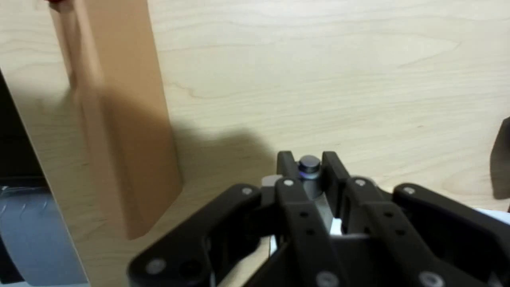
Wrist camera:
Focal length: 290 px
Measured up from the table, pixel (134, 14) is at 0.016 meters.
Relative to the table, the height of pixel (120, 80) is 0.045 meters.
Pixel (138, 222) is 0.062 meters above the table.
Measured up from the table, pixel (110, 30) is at 0.044 meters.
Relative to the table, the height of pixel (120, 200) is 0.064 meters.
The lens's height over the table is 0.239 meters.
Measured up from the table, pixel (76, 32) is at 0.060 meters.
